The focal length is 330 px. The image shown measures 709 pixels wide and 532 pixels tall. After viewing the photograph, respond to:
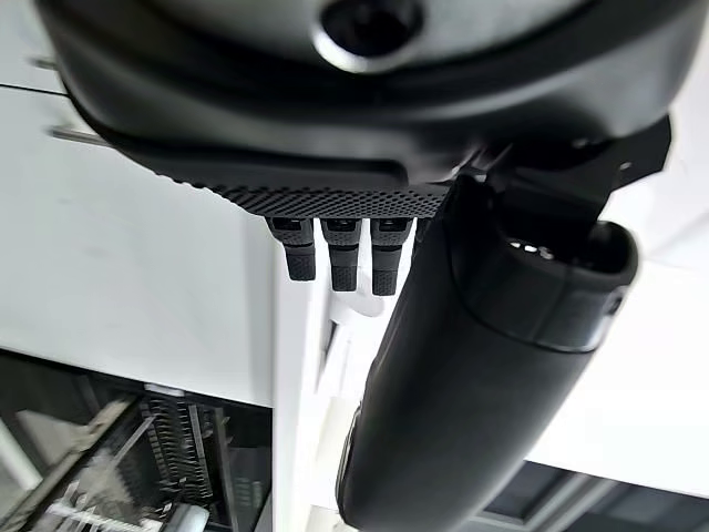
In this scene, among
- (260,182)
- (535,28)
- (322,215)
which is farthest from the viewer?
(322,215)

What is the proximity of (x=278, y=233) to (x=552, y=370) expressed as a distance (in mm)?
110

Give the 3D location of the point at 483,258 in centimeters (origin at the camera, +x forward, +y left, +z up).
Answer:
(6.0, -2.0, 0.4)

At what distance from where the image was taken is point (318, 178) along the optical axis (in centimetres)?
6.6

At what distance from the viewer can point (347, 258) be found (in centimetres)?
19.2

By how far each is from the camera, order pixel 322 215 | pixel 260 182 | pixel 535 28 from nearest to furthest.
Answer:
pixel 535 28 < pixel 260 182 < pixel 322 215

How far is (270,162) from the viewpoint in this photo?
63 mm

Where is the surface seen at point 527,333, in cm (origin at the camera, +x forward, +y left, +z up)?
(6.1, -2.8, -1.0)

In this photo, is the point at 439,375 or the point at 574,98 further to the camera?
the point at 439,375

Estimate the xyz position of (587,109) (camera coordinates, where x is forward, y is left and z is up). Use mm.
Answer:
(50, -32, 25)

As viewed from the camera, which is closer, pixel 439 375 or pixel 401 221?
pixel 439 375

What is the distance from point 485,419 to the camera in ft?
0.24

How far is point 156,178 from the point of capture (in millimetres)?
396

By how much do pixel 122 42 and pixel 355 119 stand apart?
3.4 centimetres

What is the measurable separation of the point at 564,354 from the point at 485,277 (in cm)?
2.0

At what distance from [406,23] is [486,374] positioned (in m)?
0.06

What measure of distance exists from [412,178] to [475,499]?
0.266 feet

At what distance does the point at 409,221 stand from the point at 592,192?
8.0 cm

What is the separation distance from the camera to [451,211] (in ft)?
0.22

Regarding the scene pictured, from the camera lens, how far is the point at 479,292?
62 millimetres

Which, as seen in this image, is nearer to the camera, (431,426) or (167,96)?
(167,96)

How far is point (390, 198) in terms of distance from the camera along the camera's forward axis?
0.299 feet

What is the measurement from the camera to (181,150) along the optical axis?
0.06 meters
